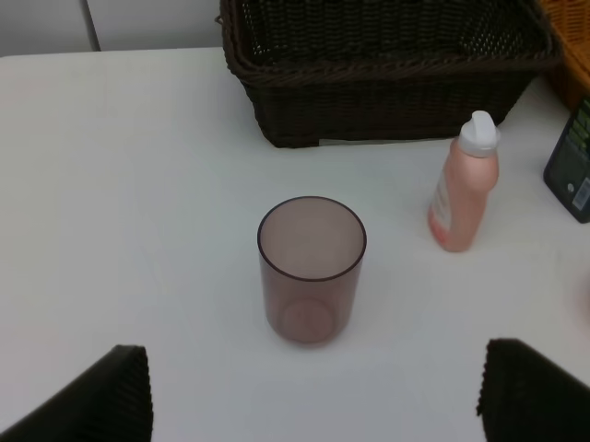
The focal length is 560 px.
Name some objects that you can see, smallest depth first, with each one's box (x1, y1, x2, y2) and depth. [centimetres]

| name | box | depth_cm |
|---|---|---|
| translucent brown cup | [257, 196, 367, 344] | 40.4 |
| pink bottle | [428, 111, 499, 252] | 44.1 |
| dark brown wicker basket | [221, 0, 561, 147] | 46.5 |
| orange wicker basket | [540, 0, 590, 110] | 66.7 |

